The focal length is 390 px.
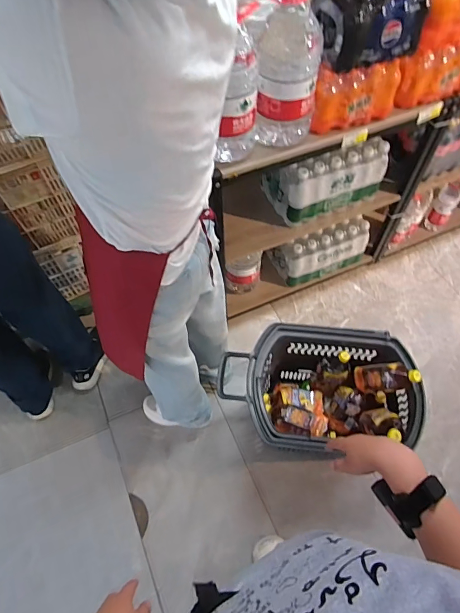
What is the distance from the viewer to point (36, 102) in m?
0.43

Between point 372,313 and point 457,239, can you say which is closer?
point 372,313

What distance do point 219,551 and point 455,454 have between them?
893mm

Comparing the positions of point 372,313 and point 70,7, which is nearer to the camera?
point 70,7

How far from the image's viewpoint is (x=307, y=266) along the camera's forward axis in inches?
65.57

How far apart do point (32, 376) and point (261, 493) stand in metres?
0.92

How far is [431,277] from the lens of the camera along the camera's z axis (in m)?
1.84

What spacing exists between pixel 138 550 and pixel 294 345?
2.791 feet

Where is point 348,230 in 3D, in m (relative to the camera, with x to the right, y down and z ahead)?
(0.502, -0.322, 1.649)

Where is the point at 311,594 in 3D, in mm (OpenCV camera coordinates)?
(62, 221, 298)

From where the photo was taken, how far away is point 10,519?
1.30 m

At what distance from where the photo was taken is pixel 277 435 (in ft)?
3.55

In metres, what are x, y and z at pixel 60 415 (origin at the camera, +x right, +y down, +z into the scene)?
(-0.670, 0.430, 1.527)

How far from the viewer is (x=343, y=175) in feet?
4.40

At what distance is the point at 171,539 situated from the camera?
131.4 cm

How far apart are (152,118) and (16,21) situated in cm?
15.0

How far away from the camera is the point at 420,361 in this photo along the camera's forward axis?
1622 mm

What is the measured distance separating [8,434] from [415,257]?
192.8 cm

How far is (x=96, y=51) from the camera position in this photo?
380mm

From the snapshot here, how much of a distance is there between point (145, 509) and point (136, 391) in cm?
41.4

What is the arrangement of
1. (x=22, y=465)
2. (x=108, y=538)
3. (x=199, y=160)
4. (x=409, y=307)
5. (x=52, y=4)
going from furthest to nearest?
(x=409, y=307), (x=22, y=465), (x=108, y=538), (x=199, y=160), (x=52, y=4)

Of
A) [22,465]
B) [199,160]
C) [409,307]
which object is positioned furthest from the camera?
[409,307]

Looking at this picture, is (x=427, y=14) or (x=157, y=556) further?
(x=157, y=556)
